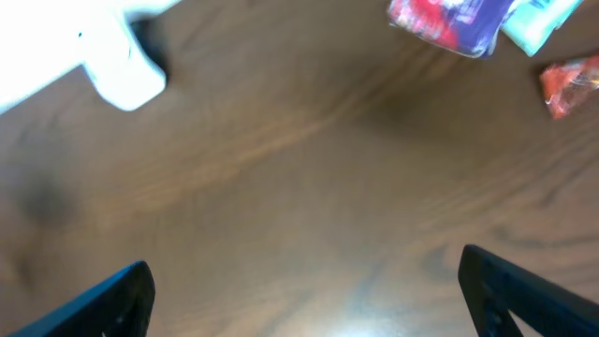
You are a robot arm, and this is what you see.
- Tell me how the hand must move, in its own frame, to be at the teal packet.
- 10.0 inches right, 3.4 inches up and 11.2 inches forward
